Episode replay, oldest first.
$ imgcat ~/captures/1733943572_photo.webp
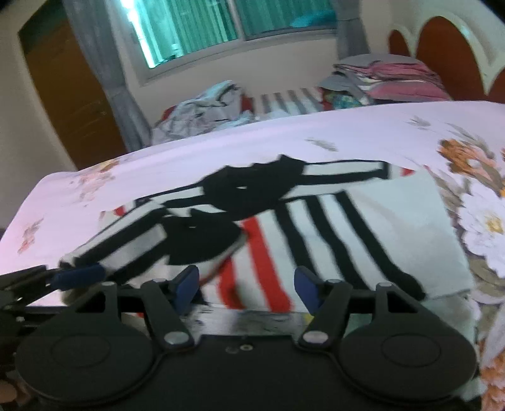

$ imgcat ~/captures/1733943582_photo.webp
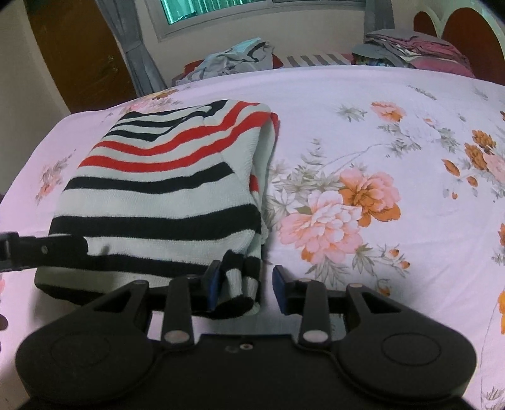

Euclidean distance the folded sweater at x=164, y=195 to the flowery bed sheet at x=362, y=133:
21.8 centimeters
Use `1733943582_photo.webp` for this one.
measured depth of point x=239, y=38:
130.1 centimeters
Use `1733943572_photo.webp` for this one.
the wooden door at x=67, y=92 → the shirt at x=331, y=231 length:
230.3 centimeters
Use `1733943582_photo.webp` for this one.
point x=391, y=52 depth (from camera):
74.5 centimeters
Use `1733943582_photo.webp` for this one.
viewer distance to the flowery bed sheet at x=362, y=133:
23.1 centimeters
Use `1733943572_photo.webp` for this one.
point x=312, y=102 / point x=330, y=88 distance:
22.6 centimeters
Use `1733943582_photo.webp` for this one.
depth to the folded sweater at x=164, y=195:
18.5 centimeters
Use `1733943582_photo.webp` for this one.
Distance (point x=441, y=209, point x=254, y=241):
16.4 centimeters
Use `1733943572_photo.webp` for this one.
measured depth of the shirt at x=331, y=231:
22.6 centimeters
